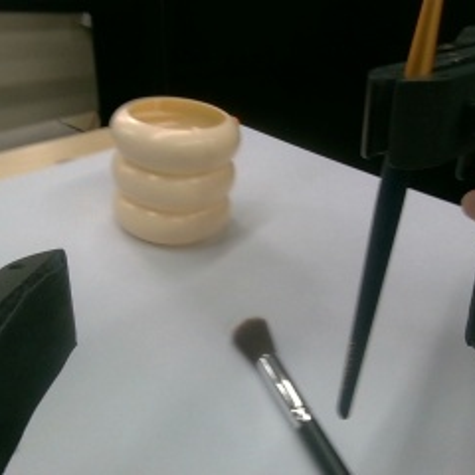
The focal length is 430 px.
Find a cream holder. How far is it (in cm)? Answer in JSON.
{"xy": [177, 135], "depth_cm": 30.7}
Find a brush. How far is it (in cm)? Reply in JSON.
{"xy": [252, 337], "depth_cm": 26.6}
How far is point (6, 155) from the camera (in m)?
0.510
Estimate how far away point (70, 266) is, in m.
0.322
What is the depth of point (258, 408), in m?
0.239
